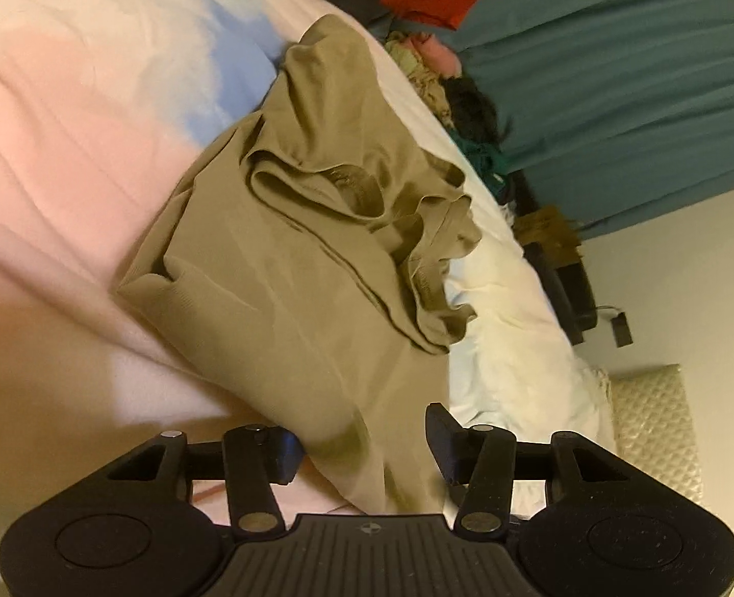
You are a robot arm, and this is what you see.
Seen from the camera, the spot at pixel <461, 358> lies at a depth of 0.367m.
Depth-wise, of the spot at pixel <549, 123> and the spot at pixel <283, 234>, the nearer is the spot at pixel <283, 234>.
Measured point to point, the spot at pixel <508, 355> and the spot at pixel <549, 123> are 1.422m apart.
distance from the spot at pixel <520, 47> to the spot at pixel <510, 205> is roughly 0.709m
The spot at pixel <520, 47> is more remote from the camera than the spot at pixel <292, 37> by 0.899m.
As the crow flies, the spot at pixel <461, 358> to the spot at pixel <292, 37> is 0.357m.
